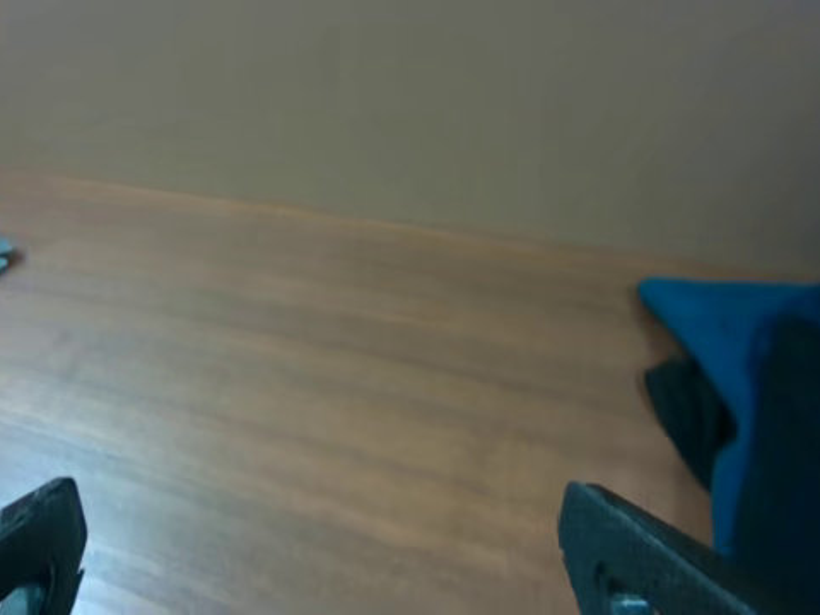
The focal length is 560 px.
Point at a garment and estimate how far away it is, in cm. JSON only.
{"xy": [687, 402], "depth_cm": 39.7}
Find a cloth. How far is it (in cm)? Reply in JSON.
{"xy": [812, 503], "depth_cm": 31.1}
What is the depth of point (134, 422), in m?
0.418
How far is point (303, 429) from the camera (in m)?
0.409
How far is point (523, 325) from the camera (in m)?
0.496
